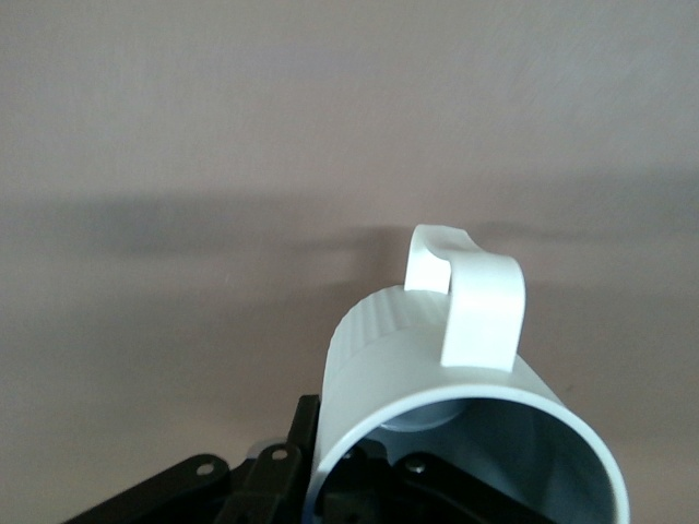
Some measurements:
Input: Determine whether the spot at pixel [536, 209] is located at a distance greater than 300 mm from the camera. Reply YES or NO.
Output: NO.
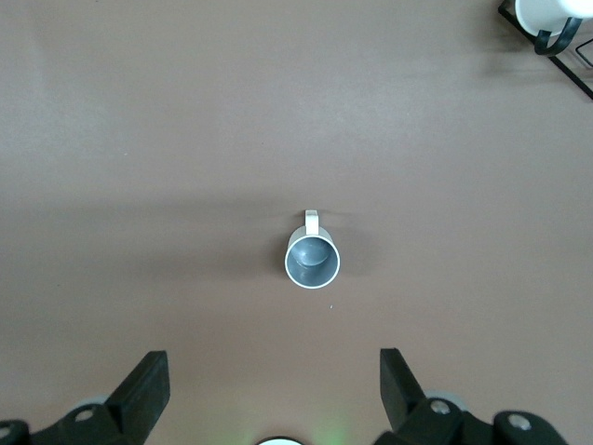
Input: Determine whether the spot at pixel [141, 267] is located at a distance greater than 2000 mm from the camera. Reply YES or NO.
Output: NO.
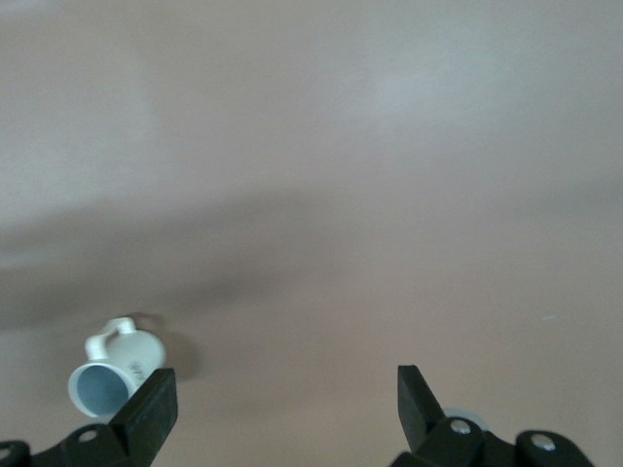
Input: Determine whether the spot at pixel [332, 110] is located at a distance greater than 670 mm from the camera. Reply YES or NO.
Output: NO.
